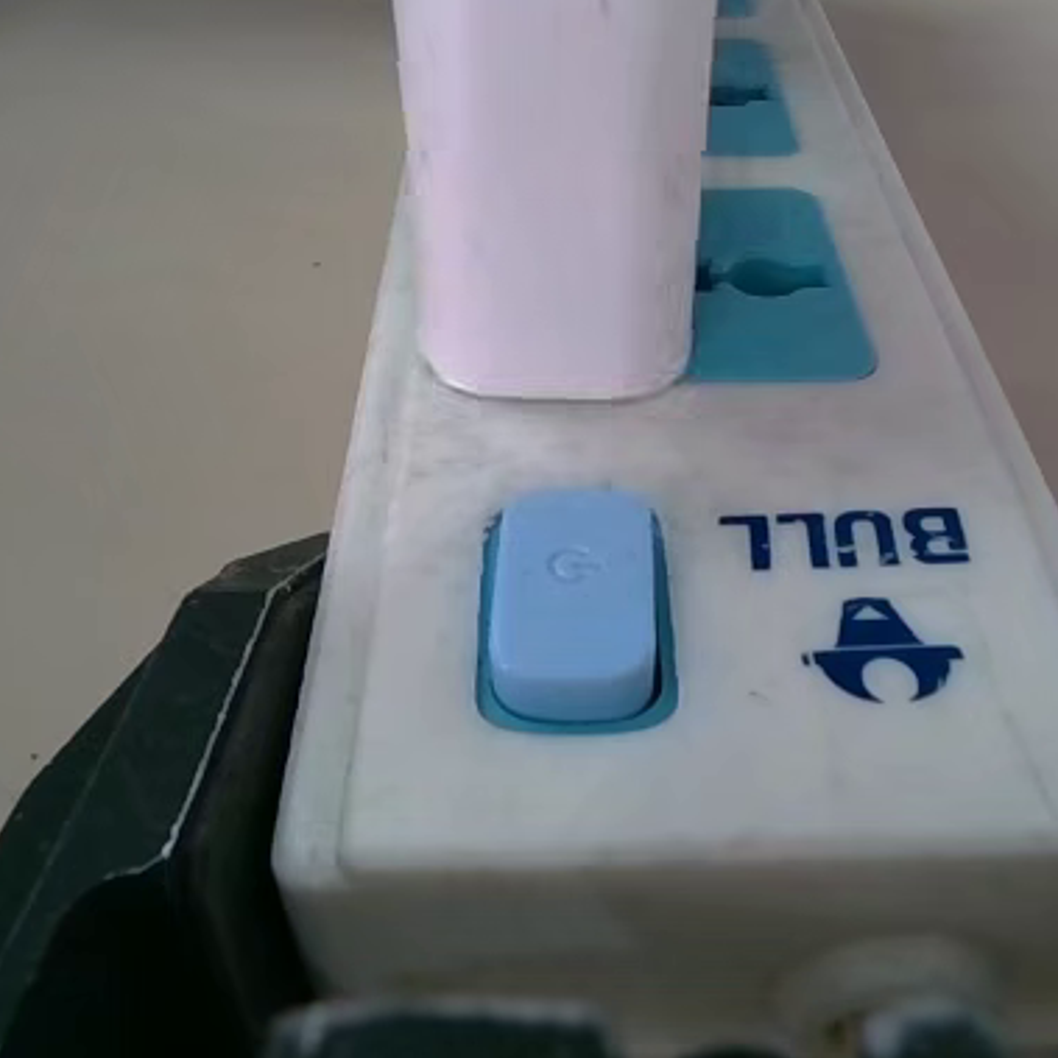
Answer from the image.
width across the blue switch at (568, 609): 1 centimeter.
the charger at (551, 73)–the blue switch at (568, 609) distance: 3 centimeters.
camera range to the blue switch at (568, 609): 7 centimeters.
